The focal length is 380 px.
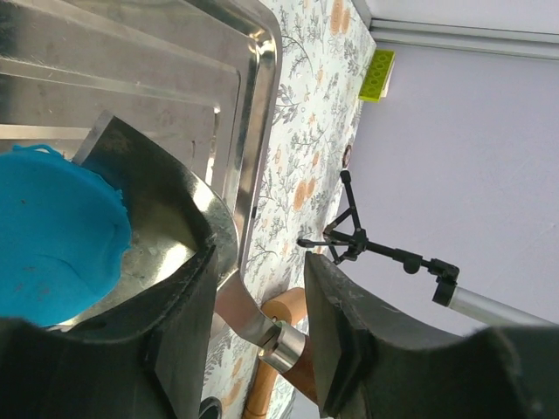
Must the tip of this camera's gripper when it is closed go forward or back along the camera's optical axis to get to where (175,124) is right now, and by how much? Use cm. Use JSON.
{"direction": "forward", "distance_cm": 5.7}

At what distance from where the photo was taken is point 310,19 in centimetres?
34.7

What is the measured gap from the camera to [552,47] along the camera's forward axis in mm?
538

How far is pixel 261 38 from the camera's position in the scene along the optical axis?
0.26 m

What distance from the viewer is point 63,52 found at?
0.14 meters

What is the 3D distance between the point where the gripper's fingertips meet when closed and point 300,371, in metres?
0.05

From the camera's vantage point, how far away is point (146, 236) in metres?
0.13

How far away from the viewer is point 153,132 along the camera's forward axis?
19.2 centimetres

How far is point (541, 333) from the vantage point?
0.03 m

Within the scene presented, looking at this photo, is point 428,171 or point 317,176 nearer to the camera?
point 317,176

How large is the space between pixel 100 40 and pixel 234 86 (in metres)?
0.11

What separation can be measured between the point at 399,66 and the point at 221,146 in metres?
0.50

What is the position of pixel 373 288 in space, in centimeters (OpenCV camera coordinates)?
(17.5, 14.9, 70.7)

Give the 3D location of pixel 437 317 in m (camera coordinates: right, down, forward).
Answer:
(0.279, 0.192, 0.670)

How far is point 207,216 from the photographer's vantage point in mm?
137

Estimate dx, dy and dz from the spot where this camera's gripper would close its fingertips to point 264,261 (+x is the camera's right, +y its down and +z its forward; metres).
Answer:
(-0.010, 0.036, 0.254)

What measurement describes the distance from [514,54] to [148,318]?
0.67m

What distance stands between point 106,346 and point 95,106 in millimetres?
140

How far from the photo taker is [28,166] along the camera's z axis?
4.32 inches

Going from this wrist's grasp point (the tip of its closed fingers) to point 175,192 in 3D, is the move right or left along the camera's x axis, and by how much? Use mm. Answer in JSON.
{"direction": "left", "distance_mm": 29}

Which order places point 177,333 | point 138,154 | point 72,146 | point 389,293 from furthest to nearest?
point 389,293 > point 72,146 > point 138,154 > point 177,333

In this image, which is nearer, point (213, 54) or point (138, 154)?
point (138, 154)

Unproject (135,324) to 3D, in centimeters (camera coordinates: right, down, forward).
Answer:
(-2.9, 2.3, 7.4)

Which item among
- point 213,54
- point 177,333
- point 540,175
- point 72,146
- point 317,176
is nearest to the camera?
point 177,333

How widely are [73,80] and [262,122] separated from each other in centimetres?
16.5

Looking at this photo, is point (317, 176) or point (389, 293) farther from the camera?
point (389, 293)

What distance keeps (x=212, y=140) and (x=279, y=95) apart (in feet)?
0.35
